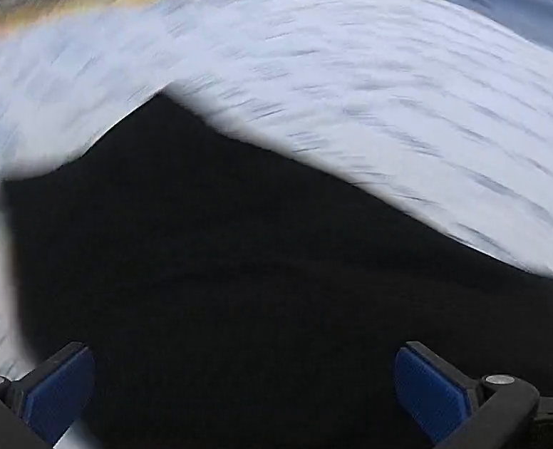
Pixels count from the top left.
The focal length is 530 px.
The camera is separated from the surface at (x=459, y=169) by 36.8 cm.
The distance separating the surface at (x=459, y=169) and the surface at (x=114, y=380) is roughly 27.5 cm.
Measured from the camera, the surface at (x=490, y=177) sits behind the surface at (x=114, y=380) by 15.2 cm.
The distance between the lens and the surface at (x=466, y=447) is 7.1 cm.
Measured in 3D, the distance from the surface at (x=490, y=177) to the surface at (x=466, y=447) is 32.2 cm.
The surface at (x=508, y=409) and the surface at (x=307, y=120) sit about 35.3 cm from each other.
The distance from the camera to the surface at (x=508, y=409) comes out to 8.1 cm.
